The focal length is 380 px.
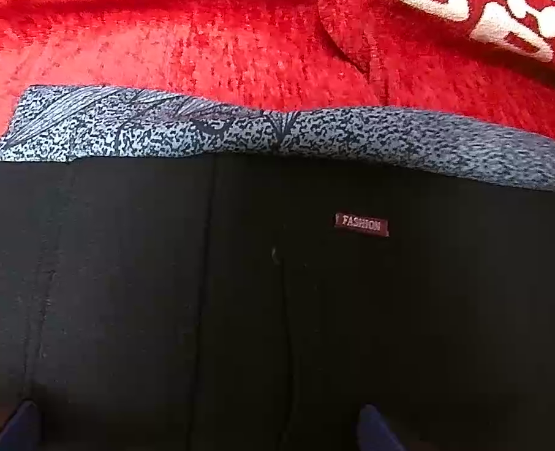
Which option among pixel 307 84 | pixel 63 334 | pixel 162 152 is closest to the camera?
pixel 63 334

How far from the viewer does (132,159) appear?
5.37 inches

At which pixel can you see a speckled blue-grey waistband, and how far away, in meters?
(255,131), 0.138 meters

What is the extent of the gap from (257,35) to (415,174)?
139 millimetres

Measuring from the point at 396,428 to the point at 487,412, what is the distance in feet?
0.175

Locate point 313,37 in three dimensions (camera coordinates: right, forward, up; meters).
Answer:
(0.028, 0.224, 0.121)

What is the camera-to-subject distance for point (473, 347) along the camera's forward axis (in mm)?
122

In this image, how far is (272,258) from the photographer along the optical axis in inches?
4.96

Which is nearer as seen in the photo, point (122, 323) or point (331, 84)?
point (122, 323)

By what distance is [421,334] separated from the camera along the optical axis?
0.400 feet

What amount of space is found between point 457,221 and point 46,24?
0.275m

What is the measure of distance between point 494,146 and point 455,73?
0.346 ft

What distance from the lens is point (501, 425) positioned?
0.111m

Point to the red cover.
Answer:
(194, 26)

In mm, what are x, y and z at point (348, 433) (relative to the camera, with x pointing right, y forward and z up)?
(25, 106, -63)

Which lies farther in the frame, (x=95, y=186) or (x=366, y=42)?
(x=366, y=42)

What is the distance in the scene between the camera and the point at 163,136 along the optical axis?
0.444ft

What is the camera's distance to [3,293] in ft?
0.357

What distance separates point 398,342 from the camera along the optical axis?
12.0 cm
